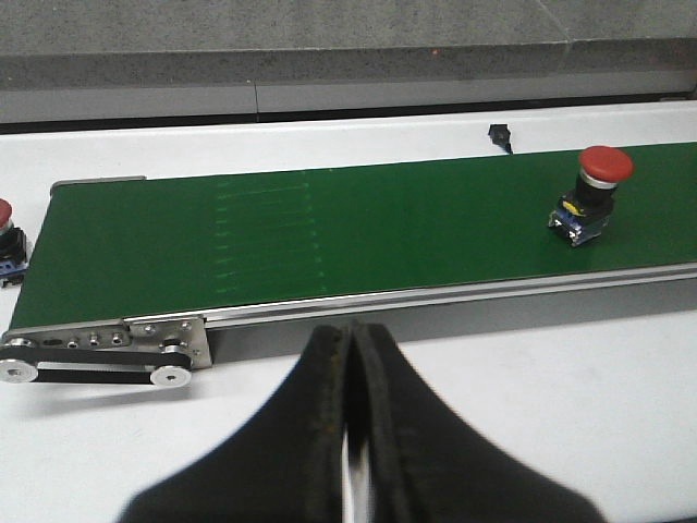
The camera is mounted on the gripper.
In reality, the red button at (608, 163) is 37 mm wide.
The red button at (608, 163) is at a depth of 389 mm.
